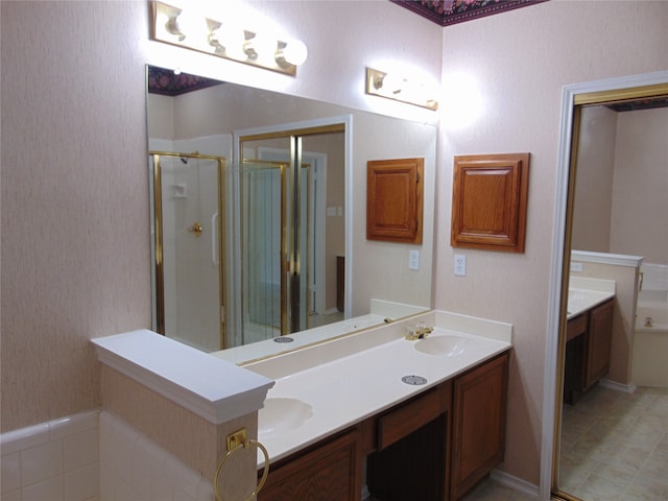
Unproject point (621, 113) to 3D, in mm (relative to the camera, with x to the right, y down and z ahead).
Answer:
(1357, -648, 2350)

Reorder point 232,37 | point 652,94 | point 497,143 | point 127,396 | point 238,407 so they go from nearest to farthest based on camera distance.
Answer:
point 238,407 < point 127,396 < point 232,37 < point 652,94 < point 497,143

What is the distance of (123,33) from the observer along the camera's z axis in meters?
1.48

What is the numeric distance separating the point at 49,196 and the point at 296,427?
105cm

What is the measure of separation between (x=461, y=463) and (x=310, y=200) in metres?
1.40

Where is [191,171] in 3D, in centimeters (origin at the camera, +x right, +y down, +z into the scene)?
(-49, -27, 171)

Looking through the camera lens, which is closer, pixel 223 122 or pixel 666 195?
pixel 223 122

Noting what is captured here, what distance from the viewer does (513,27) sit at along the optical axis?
2463 mm

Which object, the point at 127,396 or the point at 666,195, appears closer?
the point at 127,396

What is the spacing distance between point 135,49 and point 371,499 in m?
2.27

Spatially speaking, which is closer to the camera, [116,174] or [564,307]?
[116,174]

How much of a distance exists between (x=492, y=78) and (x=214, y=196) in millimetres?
1617

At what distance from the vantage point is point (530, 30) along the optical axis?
2406 mm

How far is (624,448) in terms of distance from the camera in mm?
2684

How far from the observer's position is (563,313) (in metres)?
2.46

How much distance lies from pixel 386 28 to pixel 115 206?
158 centimetres

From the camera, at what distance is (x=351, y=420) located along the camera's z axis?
163 cm

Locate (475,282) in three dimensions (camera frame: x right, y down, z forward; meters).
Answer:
(0.77, 0.17, 2.70)

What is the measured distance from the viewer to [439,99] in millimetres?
2754

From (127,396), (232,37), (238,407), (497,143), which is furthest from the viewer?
(497,143)

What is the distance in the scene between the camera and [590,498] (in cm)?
247

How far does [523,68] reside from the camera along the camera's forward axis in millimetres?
2447

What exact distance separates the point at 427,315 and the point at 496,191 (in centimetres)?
78
